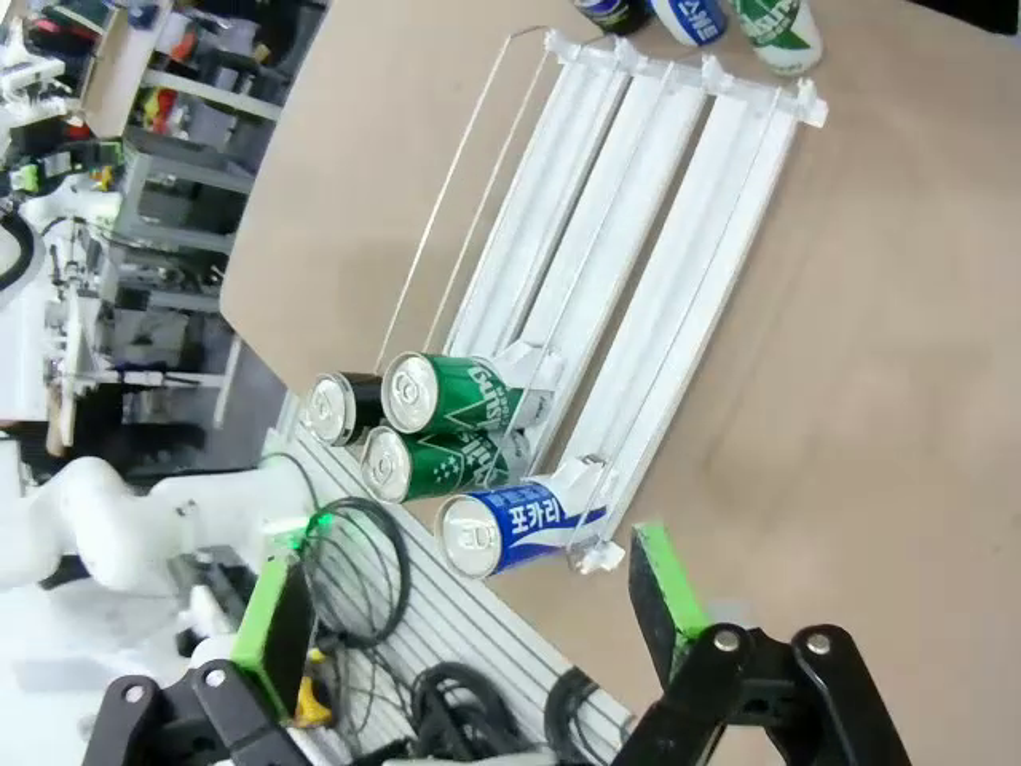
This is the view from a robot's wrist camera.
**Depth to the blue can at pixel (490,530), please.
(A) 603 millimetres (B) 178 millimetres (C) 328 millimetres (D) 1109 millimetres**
(C)

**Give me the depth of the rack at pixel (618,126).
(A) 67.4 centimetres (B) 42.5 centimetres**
(B)

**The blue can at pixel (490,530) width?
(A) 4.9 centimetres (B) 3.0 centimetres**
(A)

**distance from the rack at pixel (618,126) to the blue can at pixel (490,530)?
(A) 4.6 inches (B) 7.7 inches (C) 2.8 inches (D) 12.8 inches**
(D)

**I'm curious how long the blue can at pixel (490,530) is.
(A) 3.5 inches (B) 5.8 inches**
(A)

